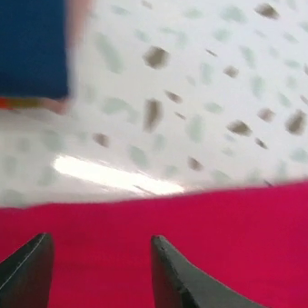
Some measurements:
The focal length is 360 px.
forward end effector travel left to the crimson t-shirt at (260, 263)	6.3 centimetres.
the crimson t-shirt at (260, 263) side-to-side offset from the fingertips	12.4 centimetres to the right.
